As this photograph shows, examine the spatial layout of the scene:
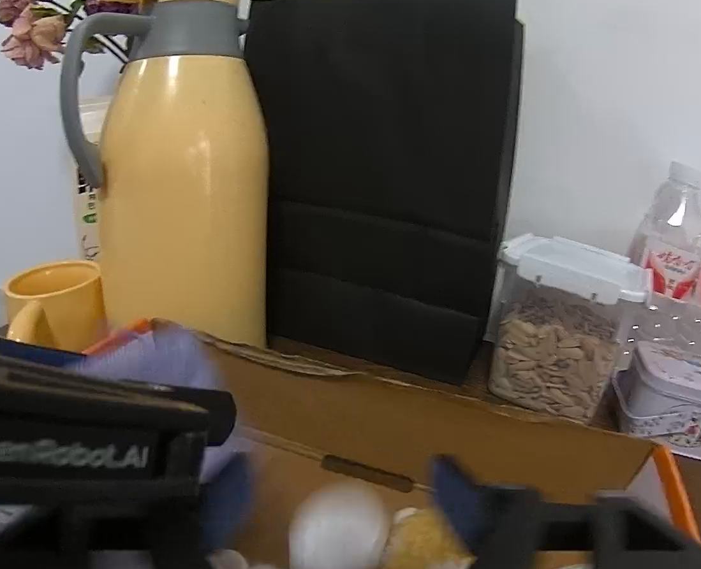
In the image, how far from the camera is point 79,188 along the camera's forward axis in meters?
0.43

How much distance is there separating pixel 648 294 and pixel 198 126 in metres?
0.34

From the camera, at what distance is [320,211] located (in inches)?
16.60

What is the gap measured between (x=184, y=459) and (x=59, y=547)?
0.108 feet

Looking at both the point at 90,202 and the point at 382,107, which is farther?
the point at 90,202

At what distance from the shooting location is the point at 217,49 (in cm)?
30.7

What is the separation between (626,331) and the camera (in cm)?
31.1

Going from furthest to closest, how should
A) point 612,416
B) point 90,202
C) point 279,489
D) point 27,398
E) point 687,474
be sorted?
point 90,202 > point 612,416 > point 687,474 > point 279,489 > point 27,398

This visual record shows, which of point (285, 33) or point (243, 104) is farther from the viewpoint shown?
point (285, 33)

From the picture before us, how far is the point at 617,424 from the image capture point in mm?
343

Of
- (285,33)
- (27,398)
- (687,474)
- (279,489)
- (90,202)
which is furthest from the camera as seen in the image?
(90,202)

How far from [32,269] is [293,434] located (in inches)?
11.82

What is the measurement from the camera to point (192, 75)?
298 millimetres

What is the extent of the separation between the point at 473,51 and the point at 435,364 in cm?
26.1

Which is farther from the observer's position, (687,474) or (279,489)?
(687,474)

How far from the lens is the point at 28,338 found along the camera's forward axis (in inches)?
11.43

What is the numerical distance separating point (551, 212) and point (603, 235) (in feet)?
0.19

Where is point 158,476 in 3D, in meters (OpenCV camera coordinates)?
(-0.039, 0.037, 0.083)

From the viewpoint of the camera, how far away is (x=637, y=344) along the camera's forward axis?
356 millimetres

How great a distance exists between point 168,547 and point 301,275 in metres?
0.38

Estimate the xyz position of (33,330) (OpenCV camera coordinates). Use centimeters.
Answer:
(-23.7, 2.7, 29.8)

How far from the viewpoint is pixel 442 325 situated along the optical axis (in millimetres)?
392

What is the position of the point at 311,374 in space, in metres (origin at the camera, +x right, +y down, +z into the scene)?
(-0.023, 0.052, 0.271)
